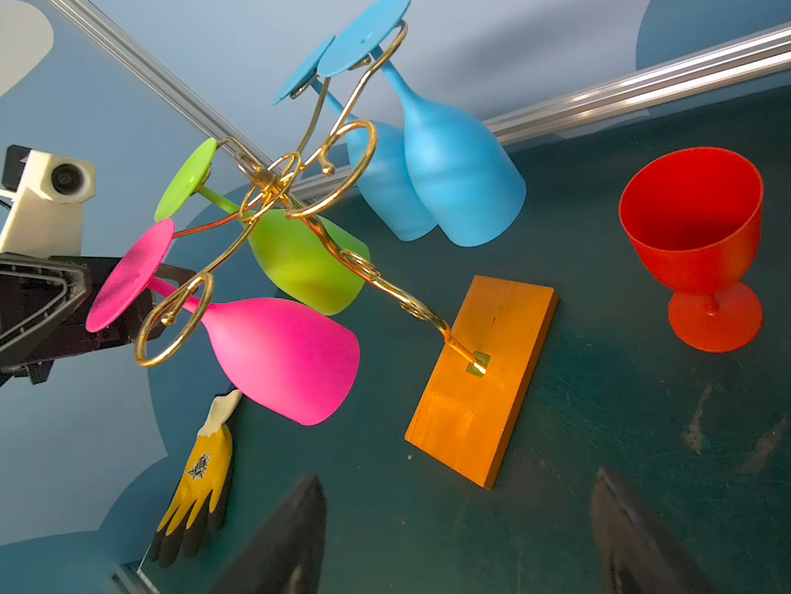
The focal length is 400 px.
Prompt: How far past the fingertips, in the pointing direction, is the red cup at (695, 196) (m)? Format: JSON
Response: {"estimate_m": 0.24}

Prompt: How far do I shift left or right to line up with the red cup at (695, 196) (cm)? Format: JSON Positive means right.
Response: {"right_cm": 19}

